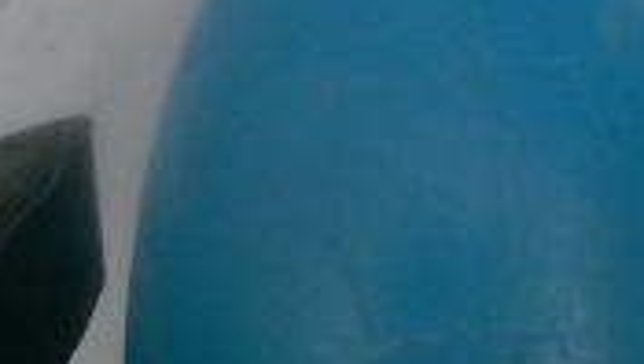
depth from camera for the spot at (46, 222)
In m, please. It's about 0.09 m away.
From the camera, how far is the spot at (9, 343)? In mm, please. Somewhere near 78 mm.
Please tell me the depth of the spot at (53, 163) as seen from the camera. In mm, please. Roughly 89 mm from the viewpoint.
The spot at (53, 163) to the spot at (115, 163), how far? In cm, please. That's roughly 13 cm.
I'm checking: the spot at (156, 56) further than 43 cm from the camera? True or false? false
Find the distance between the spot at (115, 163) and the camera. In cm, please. 22 cm or so.
